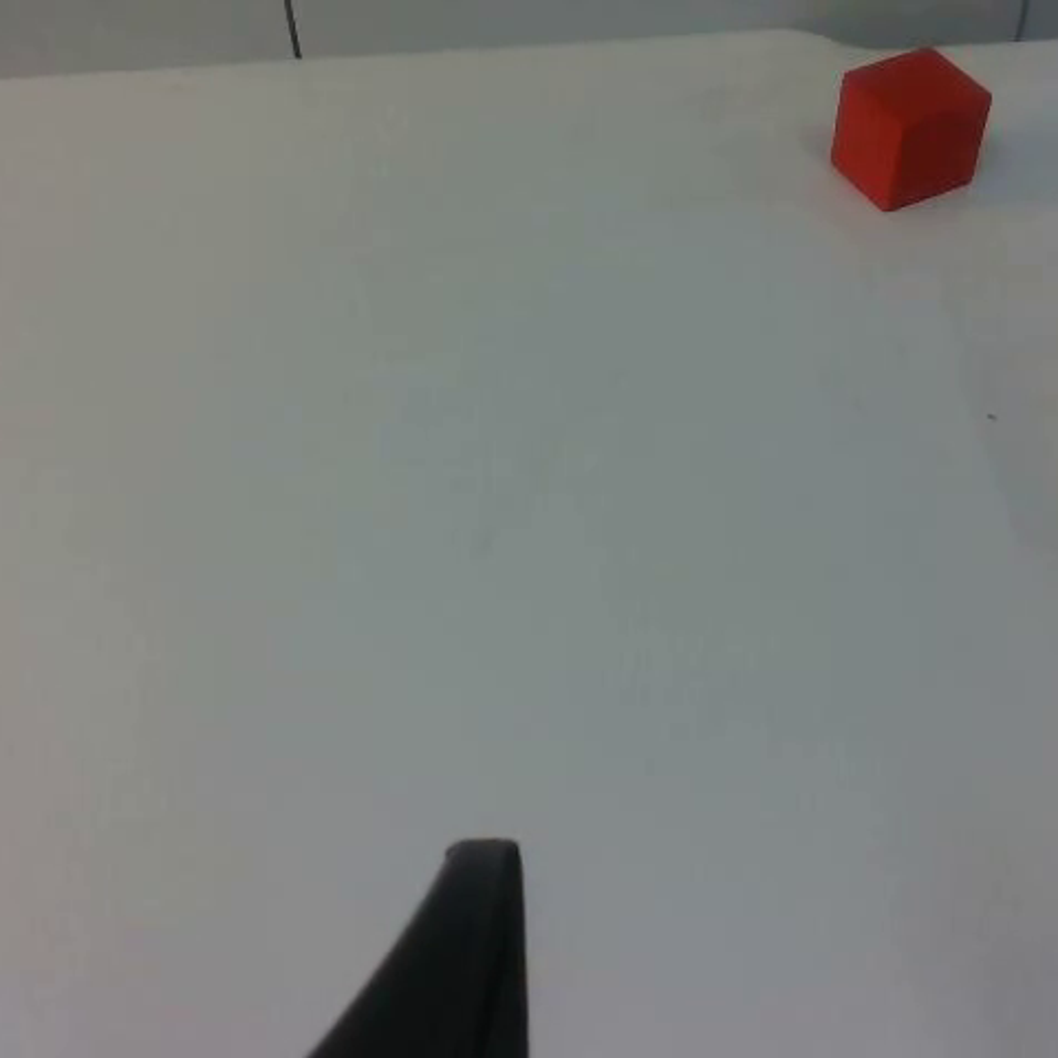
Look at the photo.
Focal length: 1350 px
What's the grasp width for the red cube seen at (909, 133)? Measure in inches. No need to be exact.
3
